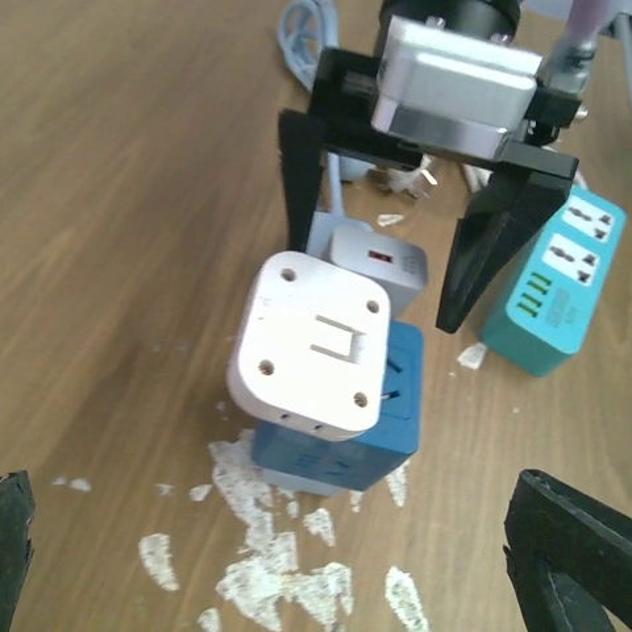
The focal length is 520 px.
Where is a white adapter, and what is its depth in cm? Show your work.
Location: (307, 362)
Endpoints: (241, 325), (384, 365)
Span in pixels = √((384 - 241)² + (365 - 325)²) = 148 px
True span ≈ 5.6 cm
Depth = focal length · true span / span in pixels = 520 · 5.6 / 148 = 19.7 cm
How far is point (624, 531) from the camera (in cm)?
6.6
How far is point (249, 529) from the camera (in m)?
0.251
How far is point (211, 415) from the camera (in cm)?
27.9
